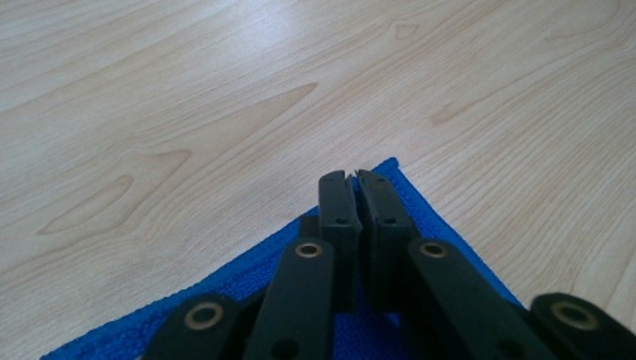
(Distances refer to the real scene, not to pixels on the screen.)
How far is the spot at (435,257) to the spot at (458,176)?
Roughly 0.094m in a straight line.
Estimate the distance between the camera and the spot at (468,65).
Somewhere near 0.190m.
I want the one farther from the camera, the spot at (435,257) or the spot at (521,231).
The spot at (521,231) is farther.
